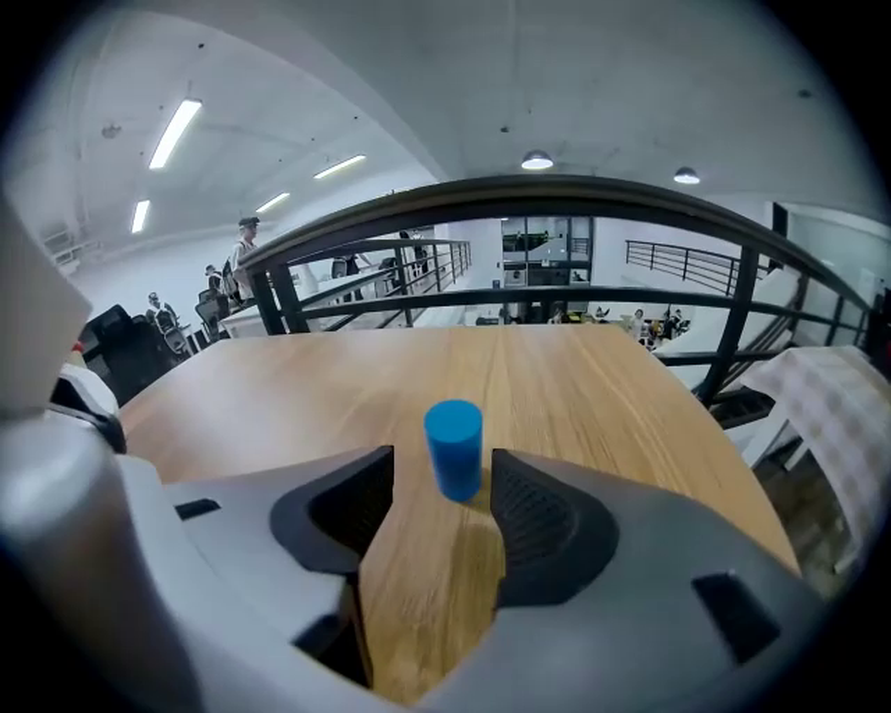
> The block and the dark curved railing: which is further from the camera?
dark curved railing
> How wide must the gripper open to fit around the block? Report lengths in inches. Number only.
1.0
